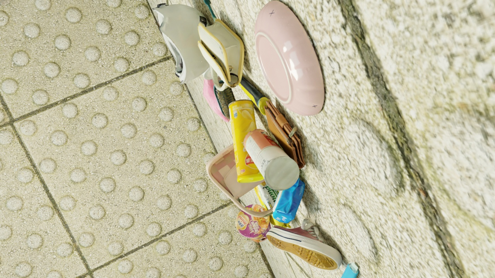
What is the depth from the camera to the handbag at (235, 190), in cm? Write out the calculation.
Opposite edges: (216, 154), (267, 216)
True size across the line of sight ~ 23.4 cm
Size in pixels = sqrt((267 - 216)**2 + (216 - 154)**2) = 80 px
Focal length ~ 350 px
Distance = focal length * true size / size in pixels = 350 * 23.4 / 80 = 102.4 cm
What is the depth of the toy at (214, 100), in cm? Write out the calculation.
Opposite edges: (206, 79), (224, 121)
True size across the line of sight ~ 17.5 cm
Size in pixels = sqrt((224 - 206)**2 + (121 - 79)**2) = 46 px
Distance = focal length * true size / size in pixels = 350 * 17.5 / 46 = 133.2 cm
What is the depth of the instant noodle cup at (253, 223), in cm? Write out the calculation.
Opposite edges: (255, 204), (255, 241)
True size across the line of sight ~ 12.4 cm
Size in pixels = 241 - 204 = 37 px
Distance = focal length * true size / size in pixels = 350 * 12.4 / 37 = 117.3 cm
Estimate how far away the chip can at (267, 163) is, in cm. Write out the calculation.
Opposite edges: (245, 135), (292, 185)
True size across the line of sight ~ 15.2 cm
Size in pixels = sqrt((292 - 245)**2 + (185 - 135)**2) = 69 px
Distance = focal length * true size / size in pixels = 350 * 15.2 / 69 = 77.1 cm
